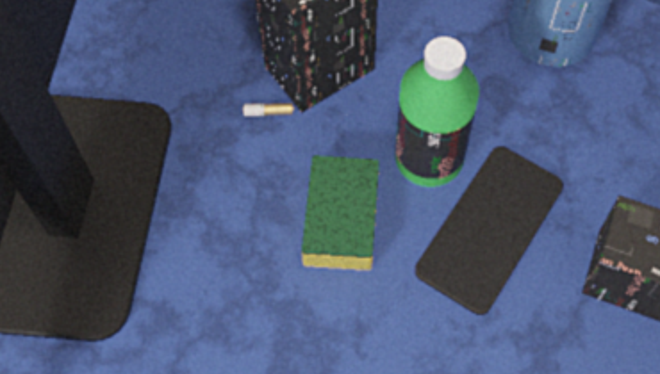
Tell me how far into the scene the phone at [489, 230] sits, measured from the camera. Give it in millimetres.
In this image, the depth of the phone at [489, 230] is roughly 811 mm.
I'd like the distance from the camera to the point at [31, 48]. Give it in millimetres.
Looking through the camera, the point at [31, 48] is about 735 mm away.
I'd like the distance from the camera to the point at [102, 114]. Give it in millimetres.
The camera is separated from the point at [102, 114] by 867 mm.
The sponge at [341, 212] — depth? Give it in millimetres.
Relative to the camera, the sponge at [341, 212] sits at a depth of 794 mm.
